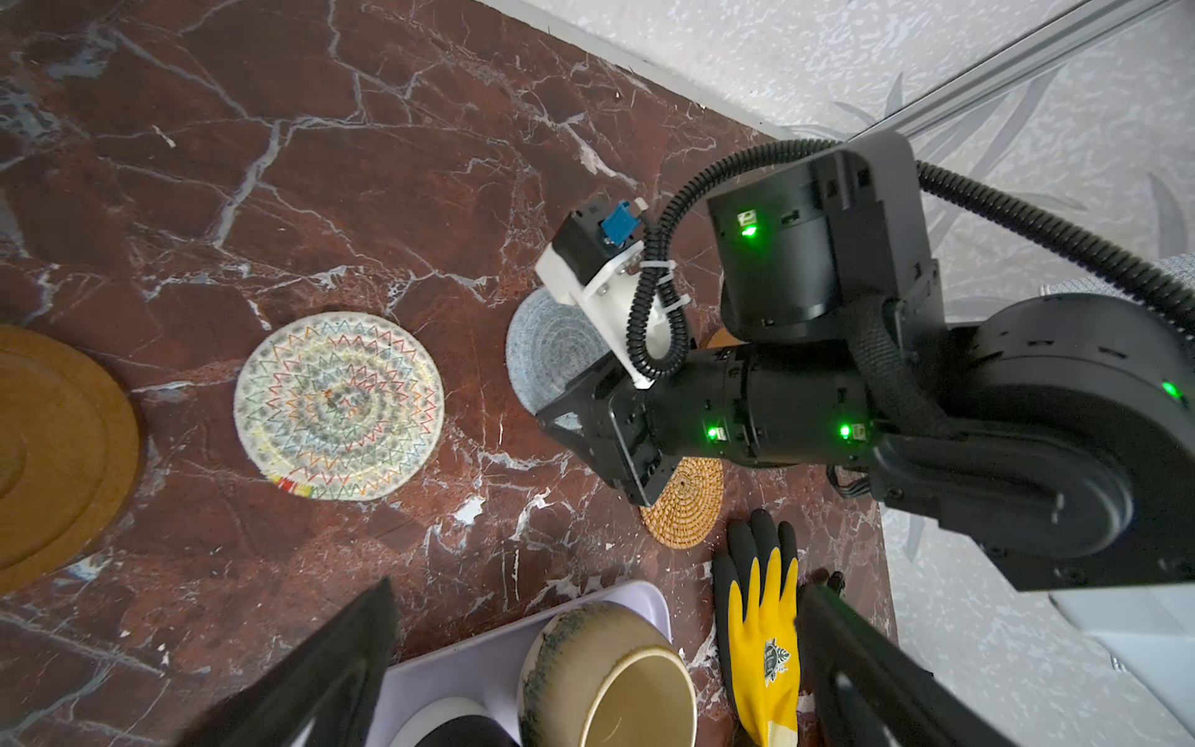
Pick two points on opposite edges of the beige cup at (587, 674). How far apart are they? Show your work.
Actual size ≈ 10.0 cm
Endpoints: (521, 674), (688, 674)
Apparent size = 688 - 521 = 167 px
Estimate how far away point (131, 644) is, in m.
0.195
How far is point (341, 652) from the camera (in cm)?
7.6
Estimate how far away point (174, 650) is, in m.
0.202
